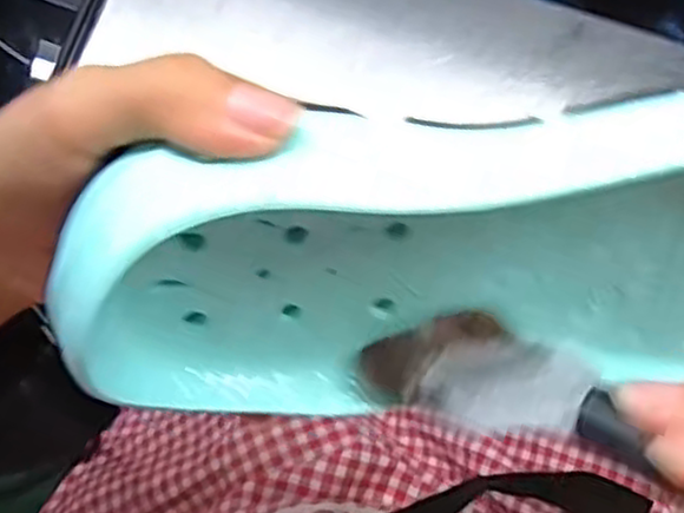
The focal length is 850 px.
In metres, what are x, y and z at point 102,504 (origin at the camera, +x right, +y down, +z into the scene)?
(-0.145, 0.147, 0.530)

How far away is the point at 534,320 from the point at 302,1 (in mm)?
404

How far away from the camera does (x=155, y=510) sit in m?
0.515

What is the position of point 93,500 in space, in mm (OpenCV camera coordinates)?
(-151, 146, 535)

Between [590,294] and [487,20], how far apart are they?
1.230 ft

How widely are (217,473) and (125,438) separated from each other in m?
0.098

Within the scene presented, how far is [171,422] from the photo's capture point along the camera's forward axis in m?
0.555

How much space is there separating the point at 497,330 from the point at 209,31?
415 millimetres

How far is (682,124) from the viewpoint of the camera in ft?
0.622

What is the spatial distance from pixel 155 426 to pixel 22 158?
40.1 centimetres

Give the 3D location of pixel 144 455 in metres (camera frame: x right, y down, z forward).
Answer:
(-0.124, 0.122, 0.546)

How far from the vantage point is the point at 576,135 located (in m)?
0.192

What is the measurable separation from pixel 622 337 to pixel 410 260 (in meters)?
0.075

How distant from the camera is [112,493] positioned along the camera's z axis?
0.531 m

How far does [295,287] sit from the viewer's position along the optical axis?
0.678 feet

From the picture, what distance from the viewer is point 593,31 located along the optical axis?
0.556 metres

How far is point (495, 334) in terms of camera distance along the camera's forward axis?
221 millimetres

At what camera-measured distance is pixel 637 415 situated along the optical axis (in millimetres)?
188
